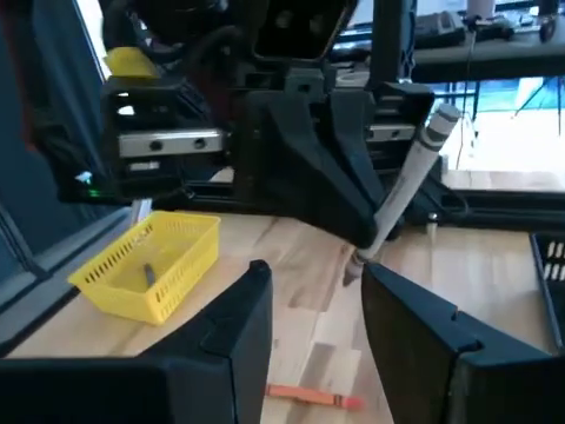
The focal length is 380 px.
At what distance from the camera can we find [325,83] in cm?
20.4

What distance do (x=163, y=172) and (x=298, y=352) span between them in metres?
0.240

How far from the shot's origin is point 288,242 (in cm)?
52.5

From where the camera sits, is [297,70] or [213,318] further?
[297,70]

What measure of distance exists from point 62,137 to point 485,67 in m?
0.837

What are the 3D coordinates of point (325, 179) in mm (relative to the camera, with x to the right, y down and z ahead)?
(18, -13, 156)

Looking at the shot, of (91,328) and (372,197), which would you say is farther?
(91,328)

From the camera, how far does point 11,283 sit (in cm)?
202.0

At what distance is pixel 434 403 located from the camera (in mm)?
65

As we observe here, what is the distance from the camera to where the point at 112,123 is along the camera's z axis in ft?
0.526

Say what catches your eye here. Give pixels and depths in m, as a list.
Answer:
- held crayon (409, 190): 0.130 m

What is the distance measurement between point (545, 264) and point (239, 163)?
354 millimetres

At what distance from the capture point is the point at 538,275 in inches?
13.84

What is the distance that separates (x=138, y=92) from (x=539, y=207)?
521 millimetres

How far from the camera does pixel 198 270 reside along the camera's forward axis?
1.522ft

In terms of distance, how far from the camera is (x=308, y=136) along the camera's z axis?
17.0 cm

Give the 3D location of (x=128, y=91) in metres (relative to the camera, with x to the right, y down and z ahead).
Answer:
(-0.061, -0.048, 0.152)
